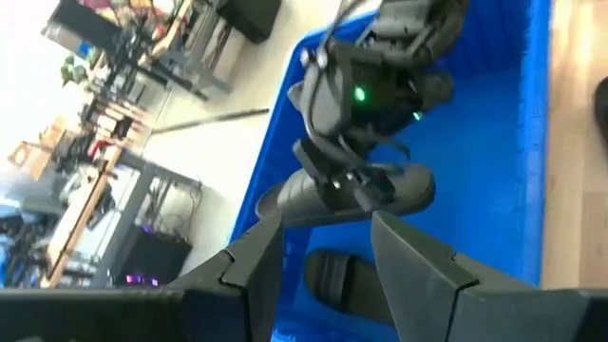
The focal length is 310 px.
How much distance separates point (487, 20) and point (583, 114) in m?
0.206

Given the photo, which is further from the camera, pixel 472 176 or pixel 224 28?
pixel 224 28

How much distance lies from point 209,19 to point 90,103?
2.110m

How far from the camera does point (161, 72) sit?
11.024ft

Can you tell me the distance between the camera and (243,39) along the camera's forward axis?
3.944 m

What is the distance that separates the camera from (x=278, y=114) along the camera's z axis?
61.0 centimetres

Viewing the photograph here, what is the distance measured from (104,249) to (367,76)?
9.322 ft

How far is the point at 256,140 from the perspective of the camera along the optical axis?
9.264 ft

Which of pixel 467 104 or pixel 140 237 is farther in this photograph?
pixel 140 237

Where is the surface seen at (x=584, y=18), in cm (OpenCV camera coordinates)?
(47.6, -26.5, 52.2)

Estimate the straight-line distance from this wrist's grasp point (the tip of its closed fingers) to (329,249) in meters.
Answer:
0.545

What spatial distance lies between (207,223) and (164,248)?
397 mm

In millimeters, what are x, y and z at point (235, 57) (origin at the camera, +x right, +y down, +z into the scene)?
(-914, -1490, 3927)

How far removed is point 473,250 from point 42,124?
15.804ft

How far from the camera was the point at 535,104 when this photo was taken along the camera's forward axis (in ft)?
1.076

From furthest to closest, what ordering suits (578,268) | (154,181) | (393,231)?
(154,181), (578,268), (393,231)

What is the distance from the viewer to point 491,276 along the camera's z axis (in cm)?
6.2

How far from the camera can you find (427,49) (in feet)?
0.763

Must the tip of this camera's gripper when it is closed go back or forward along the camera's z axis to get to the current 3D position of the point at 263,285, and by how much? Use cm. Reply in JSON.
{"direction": "back", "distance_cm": 3.9}

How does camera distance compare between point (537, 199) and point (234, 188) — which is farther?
point (234, 188)

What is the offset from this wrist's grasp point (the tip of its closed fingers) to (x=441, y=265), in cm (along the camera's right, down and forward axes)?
(1.9, 0.1, -4.2)

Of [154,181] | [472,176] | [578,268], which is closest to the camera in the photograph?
[578,268]

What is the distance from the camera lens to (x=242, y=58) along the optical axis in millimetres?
3784

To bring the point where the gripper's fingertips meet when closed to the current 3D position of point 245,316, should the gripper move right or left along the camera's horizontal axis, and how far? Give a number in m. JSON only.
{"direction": "left", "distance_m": 0.021}

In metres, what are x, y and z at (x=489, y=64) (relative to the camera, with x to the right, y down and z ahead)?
(0.335, -0.200, 0.556)

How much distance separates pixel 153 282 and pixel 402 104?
9.326 ft

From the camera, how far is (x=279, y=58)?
3167 mm
